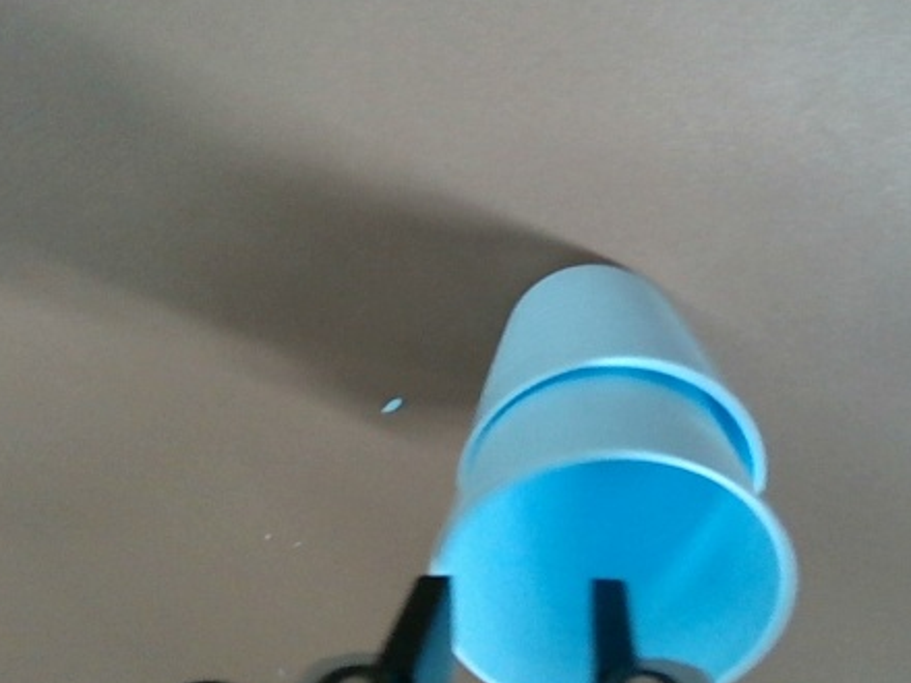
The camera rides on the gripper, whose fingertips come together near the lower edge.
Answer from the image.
Q1. Please say whether the sky-blue cup lies to the right of the robot's hand.
A1. yes

Q2. Robot, how far up or down in your own frame do you need to shift to line up with the sky-blue cup, in m? Use a full sentence.
A2. In the end effector frame, the vertical misalignment between the approach axis and the sky-blue cup is 0.044 m up.

